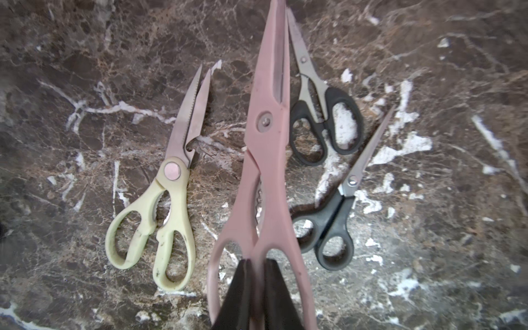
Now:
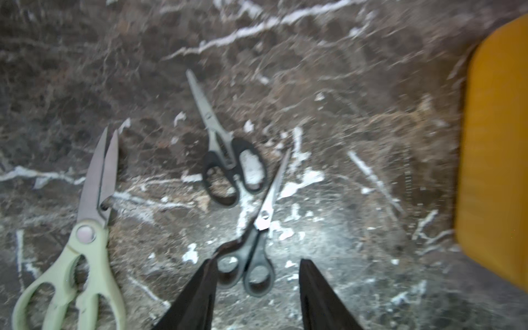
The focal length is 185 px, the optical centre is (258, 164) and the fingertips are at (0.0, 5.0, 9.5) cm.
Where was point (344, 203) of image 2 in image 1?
[454, 182]
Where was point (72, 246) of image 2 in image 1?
[159, 181]
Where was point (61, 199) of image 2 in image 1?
[152, 137]
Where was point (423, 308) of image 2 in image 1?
out of view
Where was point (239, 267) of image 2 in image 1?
[315, 234]
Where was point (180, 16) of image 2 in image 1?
out of view
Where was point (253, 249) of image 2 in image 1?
[334, 217]
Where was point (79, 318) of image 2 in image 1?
[157, 250]
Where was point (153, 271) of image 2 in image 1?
[224, 221]
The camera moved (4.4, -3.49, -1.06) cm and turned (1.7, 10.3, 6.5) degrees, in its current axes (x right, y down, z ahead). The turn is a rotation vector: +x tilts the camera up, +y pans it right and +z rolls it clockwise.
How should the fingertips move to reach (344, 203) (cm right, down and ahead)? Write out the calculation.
Match in image 1: (454, 182)
Lens distortion: small
Corrected for the turn = (454, 182) rotated by (-1.7, -10.3, -6.5) degrees = (395, 167)
Shift in x = 395 - 344 = 51 px
Pixels from centre = 395 - 258 = 137 px
Depth = (focal length * move right - pixels from centre * move ahead) / shift = (185 * 4.4 - 137 * (-1.06)) / 51 = (814 - (-145.22)) / 51 = 959.22 / 51 = 18.8 cm
Right of the camera: about 8.8 cm
Down from the camera: about 3.7 cm
From the fingertips = (right, down, depth) - fingertips = (8.8, 3.7, 18.8) - (0.0, 5.0, 9.5) = (8.8, -1.3, 9.3) cm
Between the fingers? no
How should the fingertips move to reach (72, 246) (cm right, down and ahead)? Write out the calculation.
Match in image 1: (159, 181)
Lens distortion: small
Corrected for the turn = (159, 181) rotated by (-1.7, -10.3, -6.5) degrees = (114, 204)
Shift in x = 114 - 72 = 42 px
Pixels from centre = 114 - 258 = -144 px
Depth = (focal length * move right - pixels from centre * move ahead) / shift = (185 * 4.4 - (-144) * (-1.06)) / 42 = (814 - 152.64) / 42 = 661.36 / 42 = 15.7 cm
Right of the camera: about -15.8 cm
Down from the camera: about 6.6 cm
From the fingertips = (right, down, depth) - fingertips = (-15.8, 6.6, 15.7) - (0.0, 5.0, 9.5) = (-15.8, 1.6, 6.2) cm
Between the fingers? no
